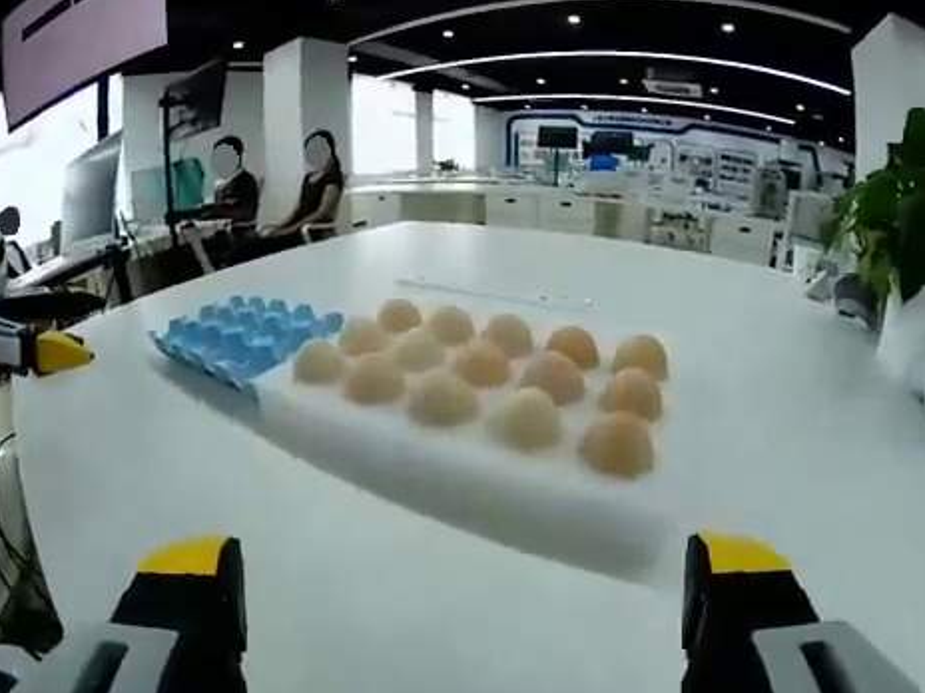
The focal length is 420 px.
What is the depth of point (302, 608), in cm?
15.5
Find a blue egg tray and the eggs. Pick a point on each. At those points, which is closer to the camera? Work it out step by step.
Blue egg tray: pixel (242, 341), depth ≈ 36.1 cm
Eggs: pixel (487, 381), depth ≈ 28.4 cm
Compare the depths: 28.4 < 36.1
Answer: eggs
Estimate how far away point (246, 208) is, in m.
2.506
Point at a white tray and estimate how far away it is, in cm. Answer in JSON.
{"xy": [477, 486], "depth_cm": 21.6}
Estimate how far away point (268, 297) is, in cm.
59.6
